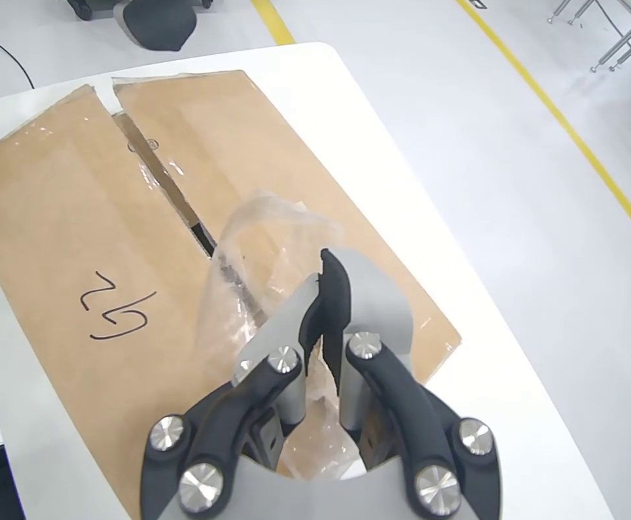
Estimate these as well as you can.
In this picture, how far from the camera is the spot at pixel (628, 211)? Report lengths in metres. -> In this image, the depth of the spot at pixel (628, 211) is roughly 1.588 m.
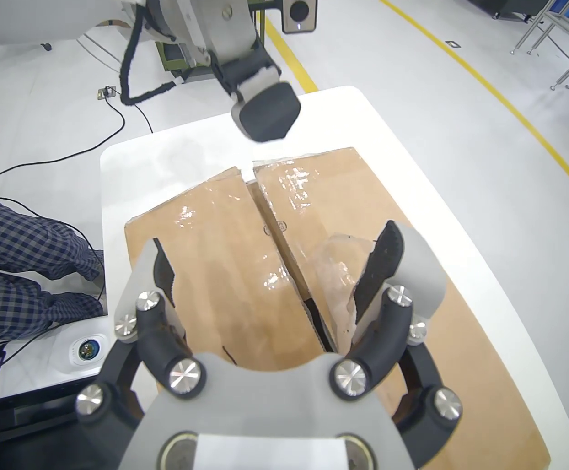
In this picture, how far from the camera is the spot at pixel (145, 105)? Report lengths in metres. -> In this image, the depth of the spot at pixel (145, 105) is roughly 1.203 m.
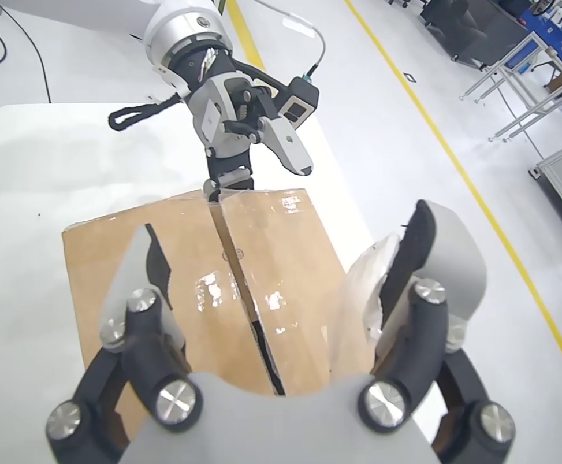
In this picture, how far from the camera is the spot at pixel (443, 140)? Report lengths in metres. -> In this image, the depth of the spot at pixel (443, 140) is roughly 2.122 m.
